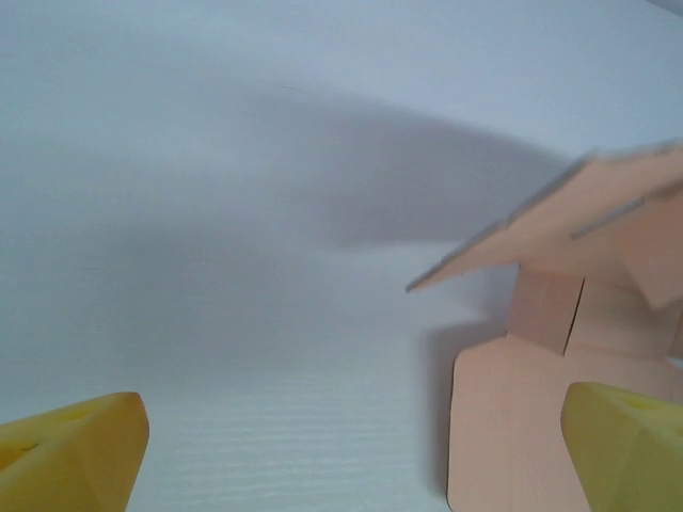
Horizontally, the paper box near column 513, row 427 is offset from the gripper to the right.
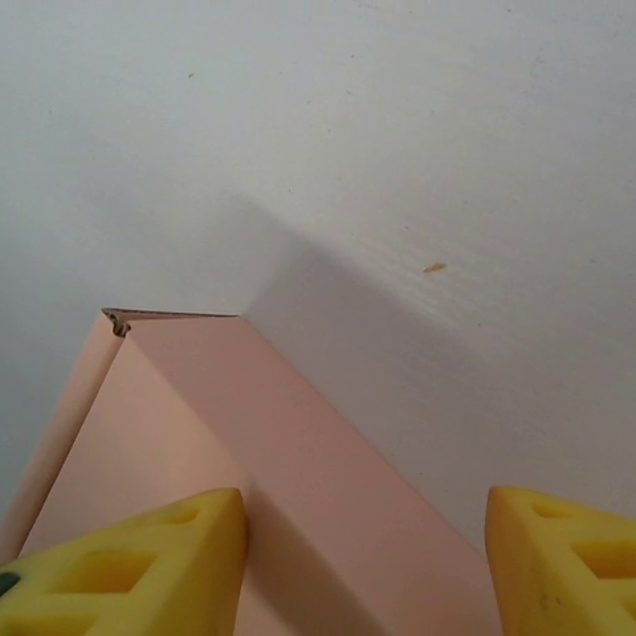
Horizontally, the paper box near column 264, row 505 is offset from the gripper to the left.
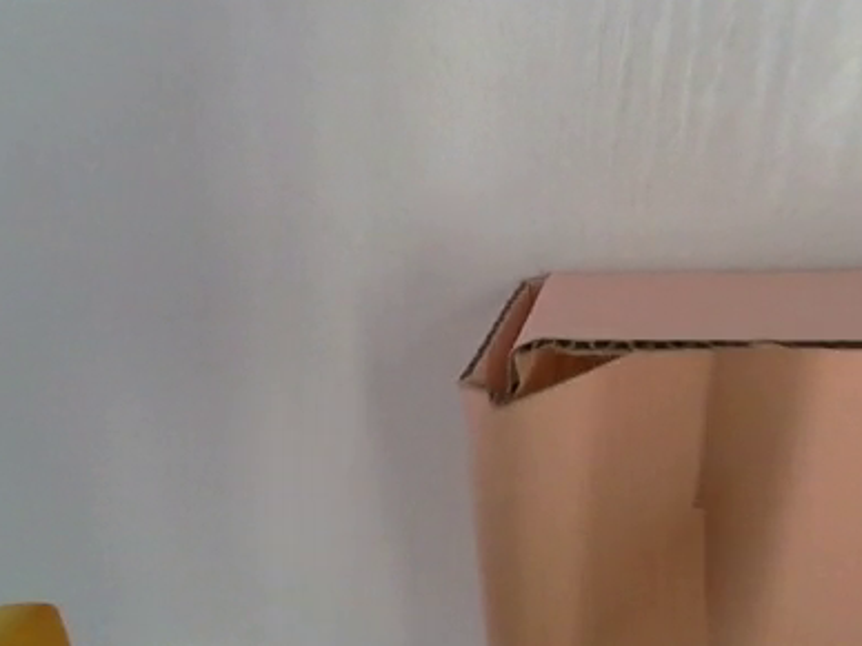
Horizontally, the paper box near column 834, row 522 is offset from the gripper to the right.
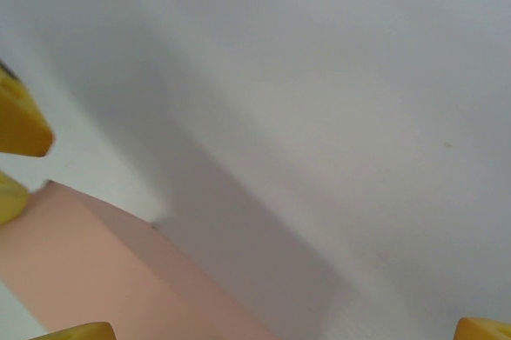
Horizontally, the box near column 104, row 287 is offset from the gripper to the left.
